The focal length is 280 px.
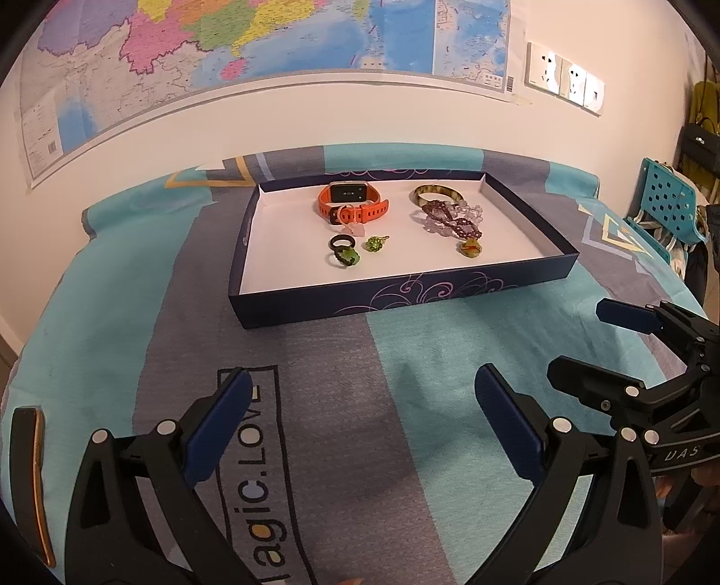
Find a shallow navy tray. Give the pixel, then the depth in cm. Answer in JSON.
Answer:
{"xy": [405, 297], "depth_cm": 18.8}

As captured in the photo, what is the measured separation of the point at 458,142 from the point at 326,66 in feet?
0.768

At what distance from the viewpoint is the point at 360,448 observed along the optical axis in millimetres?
125

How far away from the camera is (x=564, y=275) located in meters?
0.218

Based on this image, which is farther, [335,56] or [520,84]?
[520,84]

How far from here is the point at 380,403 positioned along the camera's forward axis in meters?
0.144

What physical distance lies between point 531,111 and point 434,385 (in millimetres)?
496

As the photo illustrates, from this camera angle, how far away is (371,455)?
4.81 inches

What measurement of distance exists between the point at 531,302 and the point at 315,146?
0.332 meters

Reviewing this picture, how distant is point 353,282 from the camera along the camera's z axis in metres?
0.168

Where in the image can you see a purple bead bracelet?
(452, 221)

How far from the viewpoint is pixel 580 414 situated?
12.6cm

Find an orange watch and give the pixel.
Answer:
(351, 205)

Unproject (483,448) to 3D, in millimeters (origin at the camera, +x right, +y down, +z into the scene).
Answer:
(66, 86, 122)

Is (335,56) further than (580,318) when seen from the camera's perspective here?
Yes

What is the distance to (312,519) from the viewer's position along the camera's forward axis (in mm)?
96

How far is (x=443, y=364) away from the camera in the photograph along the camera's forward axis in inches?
6.39

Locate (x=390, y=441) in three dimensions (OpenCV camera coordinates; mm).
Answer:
(15, 79, 128)

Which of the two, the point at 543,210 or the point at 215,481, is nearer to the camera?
the point at 215,481

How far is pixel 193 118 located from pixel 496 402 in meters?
0.441
